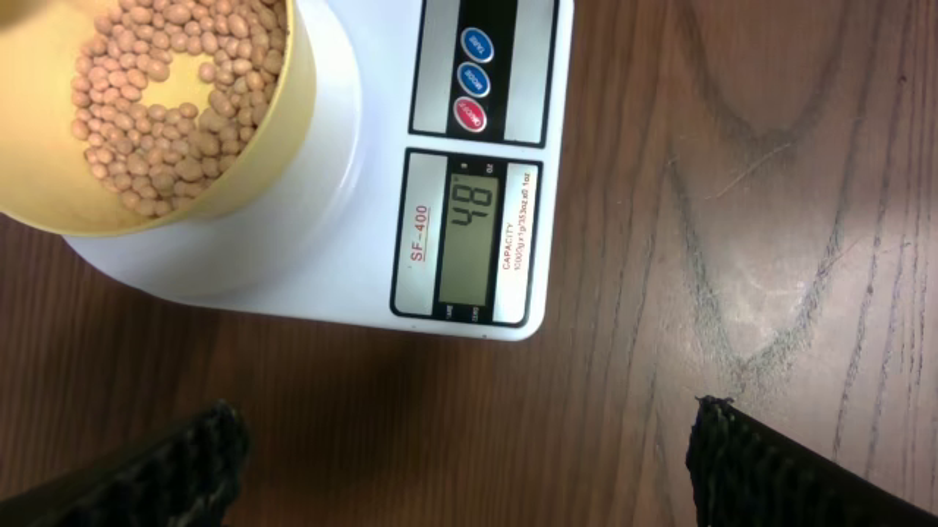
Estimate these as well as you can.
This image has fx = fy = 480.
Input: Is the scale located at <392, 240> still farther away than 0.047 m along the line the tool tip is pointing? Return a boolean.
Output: true
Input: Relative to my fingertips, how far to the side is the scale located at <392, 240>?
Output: For the scale located at <392, 240>: 0.032 m to the left.
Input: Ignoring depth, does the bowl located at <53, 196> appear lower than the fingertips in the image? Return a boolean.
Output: False.
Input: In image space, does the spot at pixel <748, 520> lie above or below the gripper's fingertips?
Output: In the photo, the spot at pixel <748, 520> is below the gripper's fingertips.
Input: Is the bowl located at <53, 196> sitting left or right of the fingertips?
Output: It's left for the bowl located at <53, 196>.
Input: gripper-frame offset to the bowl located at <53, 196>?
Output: The hand-frame displacement from the fingertips to the bowl located at <53, 196> is 0.143 m to the left, 0.022 m up and 0.084 m forward.
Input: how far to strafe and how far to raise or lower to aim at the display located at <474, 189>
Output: You'd go 0.001 m to the right and 0.013 m up.
